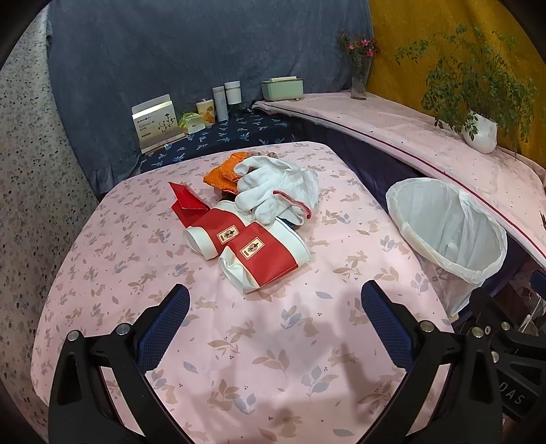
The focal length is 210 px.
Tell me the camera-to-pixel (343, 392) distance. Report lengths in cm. 13.8 centimeters
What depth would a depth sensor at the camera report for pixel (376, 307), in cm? 9.0 centimeters
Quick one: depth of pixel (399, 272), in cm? 22.6 centimeters
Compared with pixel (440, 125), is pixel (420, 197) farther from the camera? No
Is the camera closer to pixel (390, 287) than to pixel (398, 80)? Yes
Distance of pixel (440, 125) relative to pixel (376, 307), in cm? 81.8 centimeters
